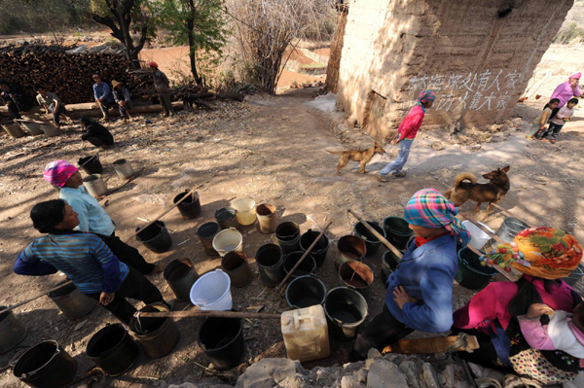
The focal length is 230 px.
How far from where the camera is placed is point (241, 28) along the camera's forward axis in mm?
12391

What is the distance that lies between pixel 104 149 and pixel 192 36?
22.1 feet

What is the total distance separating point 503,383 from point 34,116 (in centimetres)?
1502

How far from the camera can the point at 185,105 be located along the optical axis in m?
10.5

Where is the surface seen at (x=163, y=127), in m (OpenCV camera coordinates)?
(-5.09, -2.61, 9.27)

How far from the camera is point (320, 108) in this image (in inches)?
454

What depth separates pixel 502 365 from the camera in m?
1.88

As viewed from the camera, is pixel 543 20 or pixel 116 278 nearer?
pixel 116 278

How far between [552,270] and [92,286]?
12.9 feet

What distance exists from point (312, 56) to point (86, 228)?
26.5 m

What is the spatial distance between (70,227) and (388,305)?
9.96 feet

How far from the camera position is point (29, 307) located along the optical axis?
352 cm

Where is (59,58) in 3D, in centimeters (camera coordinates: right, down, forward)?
(-943, -550, 953)

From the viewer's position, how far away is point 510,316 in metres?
1.67

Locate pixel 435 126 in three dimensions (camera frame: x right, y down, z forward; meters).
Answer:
(4.52, -2.12, 7.39)

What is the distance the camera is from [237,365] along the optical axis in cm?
275

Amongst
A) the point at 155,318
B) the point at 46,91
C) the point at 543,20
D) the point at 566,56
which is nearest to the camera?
the point at 155,318

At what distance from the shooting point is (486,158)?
6.62 m

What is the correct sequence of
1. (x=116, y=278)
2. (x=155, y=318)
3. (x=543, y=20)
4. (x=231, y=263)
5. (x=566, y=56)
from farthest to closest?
1. (x=566, y=56)
2. (x=543, y=20)
3. (x=231, y=263)
4. (x=155, y=318)
5. (x=116, y=278)

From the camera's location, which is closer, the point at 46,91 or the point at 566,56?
the point at 46,91

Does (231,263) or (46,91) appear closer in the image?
(231,263)

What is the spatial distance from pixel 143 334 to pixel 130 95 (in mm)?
10751

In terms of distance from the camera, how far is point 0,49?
9.62 metres
